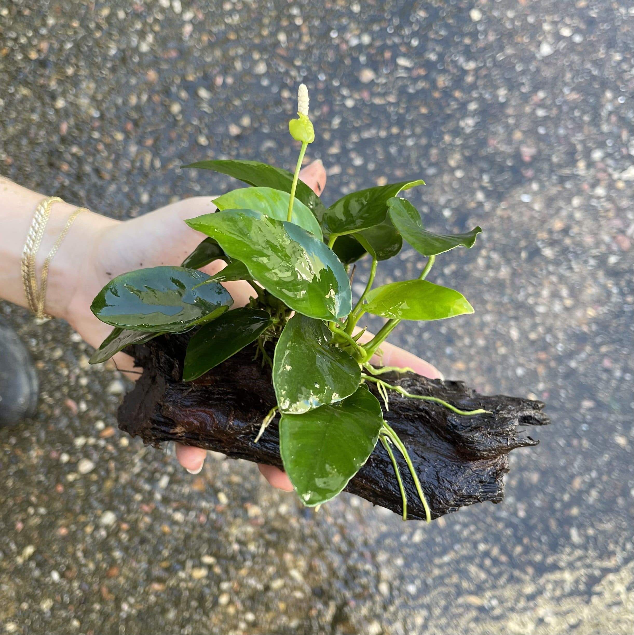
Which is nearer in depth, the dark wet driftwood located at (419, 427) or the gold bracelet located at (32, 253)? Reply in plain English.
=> Should be the dark wet driftwood.
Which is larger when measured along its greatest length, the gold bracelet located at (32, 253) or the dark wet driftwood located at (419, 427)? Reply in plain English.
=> The dark wet driftwood is physically larger.
